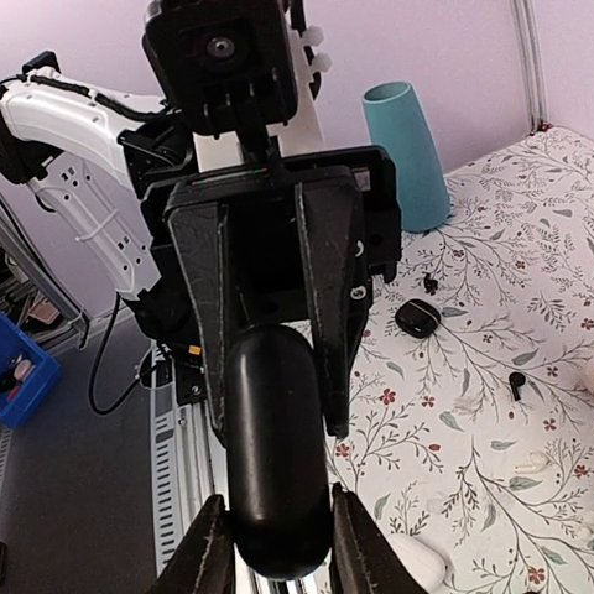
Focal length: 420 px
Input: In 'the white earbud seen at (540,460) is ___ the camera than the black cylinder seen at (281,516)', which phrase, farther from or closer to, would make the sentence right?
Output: farther from
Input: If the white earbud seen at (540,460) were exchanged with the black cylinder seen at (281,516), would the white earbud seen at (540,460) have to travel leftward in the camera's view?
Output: yes
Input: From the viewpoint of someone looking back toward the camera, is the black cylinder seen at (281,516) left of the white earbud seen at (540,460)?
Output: no
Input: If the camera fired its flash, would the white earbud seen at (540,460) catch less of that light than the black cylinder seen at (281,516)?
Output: yes
